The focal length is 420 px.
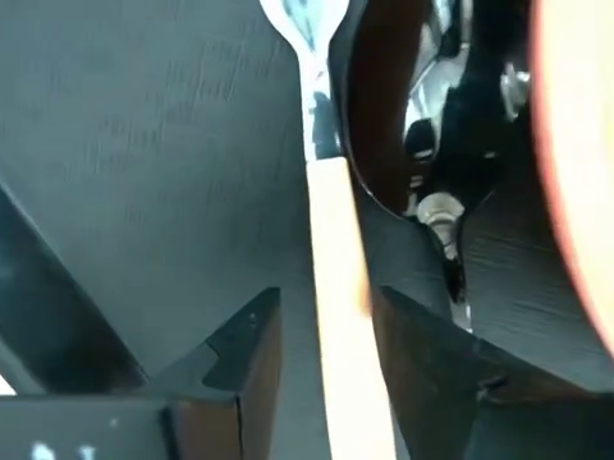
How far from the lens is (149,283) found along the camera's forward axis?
122mm

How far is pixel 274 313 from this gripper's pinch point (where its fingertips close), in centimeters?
2.7

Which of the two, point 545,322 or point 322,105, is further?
point 545,322

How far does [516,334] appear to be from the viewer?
0.123 metres

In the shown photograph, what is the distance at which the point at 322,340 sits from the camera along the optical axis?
0.360ft

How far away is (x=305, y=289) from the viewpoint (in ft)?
0.397

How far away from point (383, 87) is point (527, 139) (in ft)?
0.129

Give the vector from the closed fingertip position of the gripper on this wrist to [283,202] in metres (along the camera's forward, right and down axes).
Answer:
(0.004, -0.012, -0.028)

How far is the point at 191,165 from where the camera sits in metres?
0.112

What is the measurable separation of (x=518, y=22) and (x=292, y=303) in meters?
0.092

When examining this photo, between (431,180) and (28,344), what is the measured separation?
0.378 ft

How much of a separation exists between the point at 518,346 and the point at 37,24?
16.0 centimetres

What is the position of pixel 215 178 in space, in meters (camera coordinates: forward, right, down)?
(0.113, -0.025, -0.014)

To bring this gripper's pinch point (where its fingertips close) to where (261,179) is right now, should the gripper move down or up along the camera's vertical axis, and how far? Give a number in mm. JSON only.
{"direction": "up", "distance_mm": 34}

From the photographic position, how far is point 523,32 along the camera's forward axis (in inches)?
3.90

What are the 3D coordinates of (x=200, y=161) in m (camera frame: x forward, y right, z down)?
(0.112, -0.029, -0.019)

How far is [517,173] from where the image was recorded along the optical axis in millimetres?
108

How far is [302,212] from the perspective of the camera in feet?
0.375

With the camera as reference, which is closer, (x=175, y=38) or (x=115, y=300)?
(x=175, y=38)

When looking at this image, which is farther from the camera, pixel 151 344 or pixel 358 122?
pixel 151 344

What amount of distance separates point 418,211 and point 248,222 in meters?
0.046

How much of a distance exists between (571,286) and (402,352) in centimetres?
6.6

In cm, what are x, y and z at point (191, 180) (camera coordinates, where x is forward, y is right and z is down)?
(11.3, -3.2, -1.4)

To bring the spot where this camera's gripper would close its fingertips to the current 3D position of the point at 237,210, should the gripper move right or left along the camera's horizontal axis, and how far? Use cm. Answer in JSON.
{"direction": "left", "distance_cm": 2.5}

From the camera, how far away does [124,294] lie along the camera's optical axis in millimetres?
123
